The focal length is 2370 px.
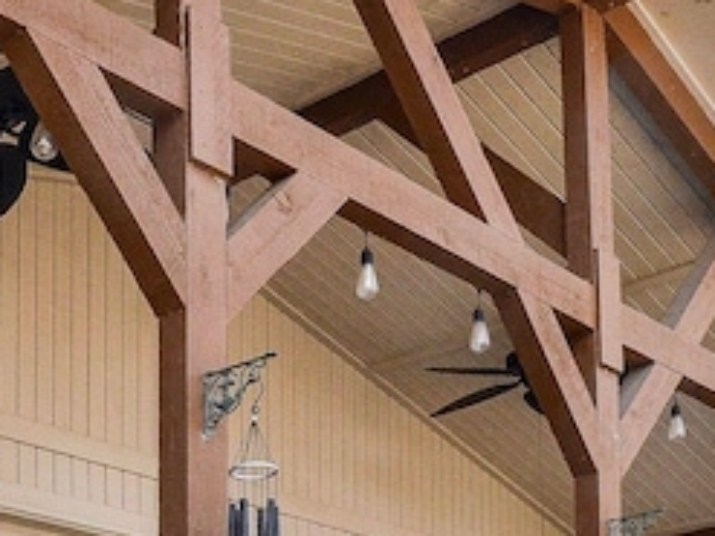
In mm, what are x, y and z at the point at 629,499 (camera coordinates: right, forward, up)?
(1458, 12975, -1246)

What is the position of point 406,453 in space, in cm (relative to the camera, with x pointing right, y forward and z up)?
(25, 1237, -96)

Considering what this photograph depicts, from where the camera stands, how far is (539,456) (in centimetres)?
1278

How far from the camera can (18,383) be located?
9.93m

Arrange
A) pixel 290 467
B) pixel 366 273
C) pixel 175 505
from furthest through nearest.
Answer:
pixel 290 467, pixel 366 273, pixel 175 505

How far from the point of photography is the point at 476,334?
10211mm

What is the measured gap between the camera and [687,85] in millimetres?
9210

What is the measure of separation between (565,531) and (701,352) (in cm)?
461

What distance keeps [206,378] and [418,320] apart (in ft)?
17.3

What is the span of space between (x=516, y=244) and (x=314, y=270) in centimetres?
349

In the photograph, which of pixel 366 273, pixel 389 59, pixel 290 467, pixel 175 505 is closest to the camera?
pixel 175 505

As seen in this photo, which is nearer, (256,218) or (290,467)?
(256,218)

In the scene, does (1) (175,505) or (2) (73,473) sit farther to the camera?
(2) (73,473)

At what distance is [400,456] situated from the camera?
40.4ft

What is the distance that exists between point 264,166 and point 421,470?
5803mm

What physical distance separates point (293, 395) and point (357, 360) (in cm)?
59

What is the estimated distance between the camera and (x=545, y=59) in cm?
915

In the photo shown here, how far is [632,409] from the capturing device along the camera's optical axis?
8541 mm

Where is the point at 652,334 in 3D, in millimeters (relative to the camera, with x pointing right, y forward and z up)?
(1063, 8709, -240)

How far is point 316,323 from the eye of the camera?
1178 centimetres

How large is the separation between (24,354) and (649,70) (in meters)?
2.92

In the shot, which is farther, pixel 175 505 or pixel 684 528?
pixel 684 528

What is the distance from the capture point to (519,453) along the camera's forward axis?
12.8m
